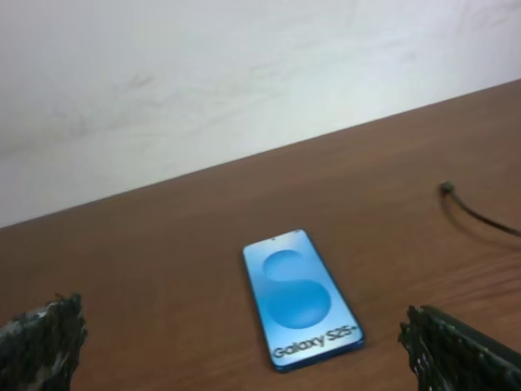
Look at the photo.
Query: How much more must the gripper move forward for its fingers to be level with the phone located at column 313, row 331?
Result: 13.6 centimeters.
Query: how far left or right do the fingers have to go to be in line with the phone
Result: Right by 5.1 centimeters.
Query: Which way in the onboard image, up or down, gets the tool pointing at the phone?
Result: Down.
